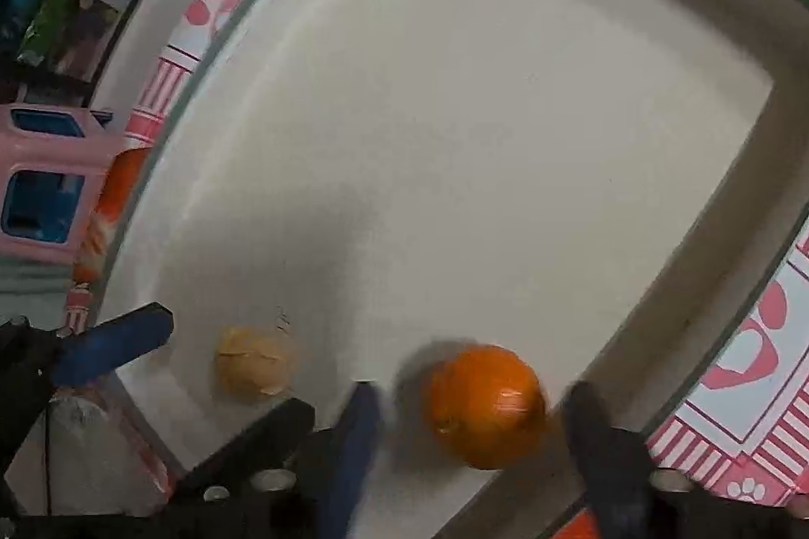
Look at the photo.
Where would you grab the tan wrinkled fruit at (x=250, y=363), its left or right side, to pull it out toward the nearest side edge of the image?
left
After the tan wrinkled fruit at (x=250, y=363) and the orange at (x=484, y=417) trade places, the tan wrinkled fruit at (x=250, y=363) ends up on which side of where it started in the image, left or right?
right
